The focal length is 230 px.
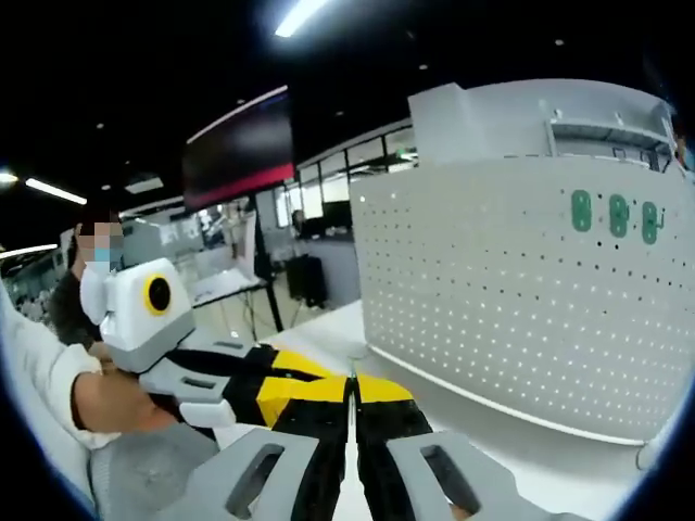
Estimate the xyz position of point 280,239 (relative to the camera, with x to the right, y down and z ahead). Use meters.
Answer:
(-1.587, -0.672, 4.978)

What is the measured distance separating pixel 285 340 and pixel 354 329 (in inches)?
7.60

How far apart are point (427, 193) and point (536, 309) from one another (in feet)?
0.73

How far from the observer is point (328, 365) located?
473mm

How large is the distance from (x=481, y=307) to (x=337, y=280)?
2301mm

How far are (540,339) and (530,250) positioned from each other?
118 mm

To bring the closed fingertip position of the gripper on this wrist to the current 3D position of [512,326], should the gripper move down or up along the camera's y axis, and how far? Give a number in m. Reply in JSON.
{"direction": "down", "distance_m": 0.021}

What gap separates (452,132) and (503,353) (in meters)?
2.74

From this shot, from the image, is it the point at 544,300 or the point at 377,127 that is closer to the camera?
the point at 544,300

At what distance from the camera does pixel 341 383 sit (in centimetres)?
9.5

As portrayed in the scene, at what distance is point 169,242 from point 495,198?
6273 millimetres

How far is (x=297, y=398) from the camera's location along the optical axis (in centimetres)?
7.8

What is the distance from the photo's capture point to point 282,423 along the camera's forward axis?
6.0 centimetres

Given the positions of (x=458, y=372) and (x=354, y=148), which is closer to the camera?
(x=458, y=372)

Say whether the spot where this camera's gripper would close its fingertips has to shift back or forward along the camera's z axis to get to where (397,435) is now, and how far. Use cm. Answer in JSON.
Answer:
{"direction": "back", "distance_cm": 7.1}

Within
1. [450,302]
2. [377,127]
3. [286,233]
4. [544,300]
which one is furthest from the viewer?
[286,233]

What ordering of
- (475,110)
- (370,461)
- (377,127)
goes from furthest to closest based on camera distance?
1. (377,127)
2. (475,110)
3. (370,461)

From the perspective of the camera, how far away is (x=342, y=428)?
6.1 centimetres

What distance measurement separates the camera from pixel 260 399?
3.90 inches

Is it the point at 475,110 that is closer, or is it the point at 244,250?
the point at 244,250

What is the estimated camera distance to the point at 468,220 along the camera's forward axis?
270 millimetres

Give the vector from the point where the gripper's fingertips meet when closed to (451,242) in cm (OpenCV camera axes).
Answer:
(12.8, -9.3, 17.2)

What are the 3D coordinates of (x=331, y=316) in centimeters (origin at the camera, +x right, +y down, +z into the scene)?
(-6.2, 14.8, 71.1)

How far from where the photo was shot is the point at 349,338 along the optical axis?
0.57m

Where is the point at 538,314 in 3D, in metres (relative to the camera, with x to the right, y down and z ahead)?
(0.233, 0.056, 0.214)

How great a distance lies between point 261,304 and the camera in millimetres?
3020

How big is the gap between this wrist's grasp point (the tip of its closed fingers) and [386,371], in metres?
0.35
